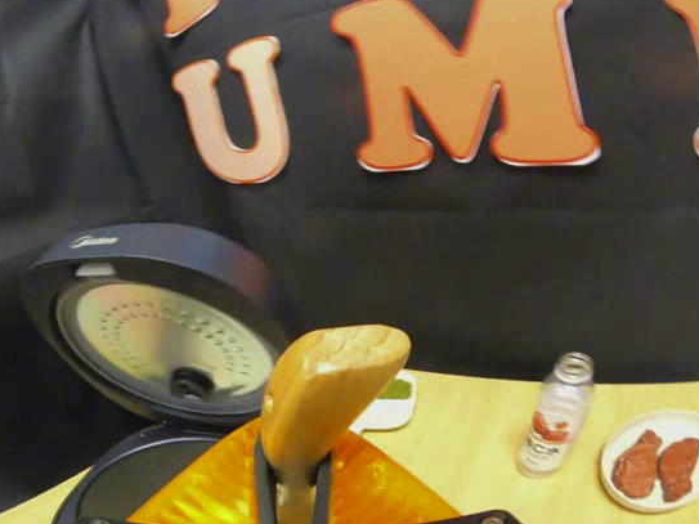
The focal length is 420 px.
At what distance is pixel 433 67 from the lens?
0.516 m

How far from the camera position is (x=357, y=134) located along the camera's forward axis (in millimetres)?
613

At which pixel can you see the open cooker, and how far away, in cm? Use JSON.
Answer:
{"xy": [157, 344], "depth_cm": 28.7}

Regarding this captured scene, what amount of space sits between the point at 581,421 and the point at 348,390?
37.7cm

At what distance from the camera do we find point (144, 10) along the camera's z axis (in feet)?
2.268

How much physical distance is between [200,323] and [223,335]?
1.8cm

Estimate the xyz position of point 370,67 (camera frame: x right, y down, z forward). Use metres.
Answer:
(0.040, -0.327, 0.554)

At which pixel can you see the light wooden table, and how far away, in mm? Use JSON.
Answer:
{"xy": [489, 504], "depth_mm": 381}

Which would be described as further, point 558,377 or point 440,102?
point 440,102

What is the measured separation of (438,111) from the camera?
543 mm

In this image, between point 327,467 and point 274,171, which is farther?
point 274,171

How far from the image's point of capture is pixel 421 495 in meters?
0.093

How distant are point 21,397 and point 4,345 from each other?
0.170m

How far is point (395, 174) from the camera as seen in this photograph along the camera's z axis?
0.616m

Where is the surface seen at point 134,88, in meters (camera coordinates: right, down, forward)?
(-0.504, -0.474, 0.807)

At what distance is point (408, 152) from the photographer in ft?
1.934

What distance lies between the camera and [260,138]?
698 millimetres

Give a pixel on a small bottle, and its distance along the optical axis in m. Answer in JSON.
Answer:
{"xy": [554, 415], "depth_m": 0.357}

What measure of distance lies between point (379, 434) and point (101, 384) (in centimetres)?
38.9

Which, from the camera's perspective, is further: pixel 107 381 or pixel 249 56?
pixel 249 56

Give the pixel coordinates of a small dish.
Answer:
[389, 397]
